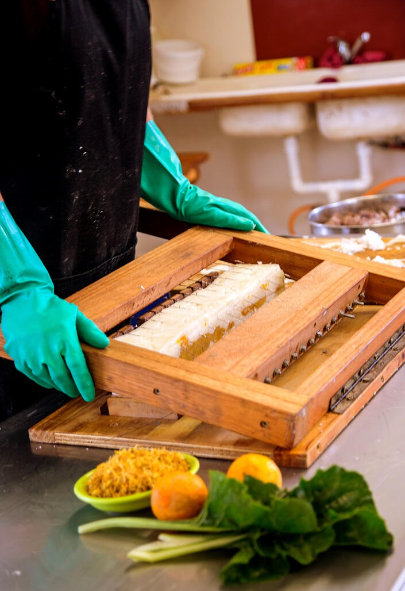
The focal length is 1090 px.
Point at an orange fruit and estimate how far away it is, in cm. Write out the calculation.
Pixel: (255, 468)
Edges: (230, 465), (280, 472)
Apparent size = sqrt((280 - 230)^2 + (472 - 465)^2) = 50 px
Real size ≈ 6.1 cm
Depth = focal length * real size / apparent size = 1090 * 6.1 / 50 = 133.0 cm
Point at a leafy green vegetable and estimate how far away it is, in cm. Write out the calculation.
Pixel: (270, 525)
Edges: (81, 532), (376, 513)
Apparent size = sqrt((376 - 81)^2 + (532 - 513)^2) = 296 px
Real size ≈ 33.8 cm
Depth = focal length * real size / apparent size = 1090 * 33.8 / 296 = 124.5 cm
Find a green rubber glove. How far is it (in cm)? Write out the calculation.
Pixel: (183, 192)
Edges: (144, 156), (268, 232)
Apparent size = sqrt((268 - 144)^2 + (232 - 156)^2) = 145 px
Real size ≈ 26.8 cm
Depth = focal length * real size / apparent size = 1090 * 26.8 / 145 = 201.5 cm
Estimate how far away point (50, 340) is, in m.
1.486
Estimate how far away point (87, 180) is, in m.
1.798
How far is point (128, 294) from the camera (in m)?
1.649
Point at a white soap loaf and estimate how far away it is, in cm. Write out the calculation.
Pixel: (209, 310)
Edges: (137, 345), (281, 270)
Apparent size = sqrt((281 - 137)^2 + (345 - 270)^2) = 162 px
Real size ≈ 24.7 cm
Depth = focal length * real size / apparent size = 1090 * 24.7 / 162 = 166.2 cm
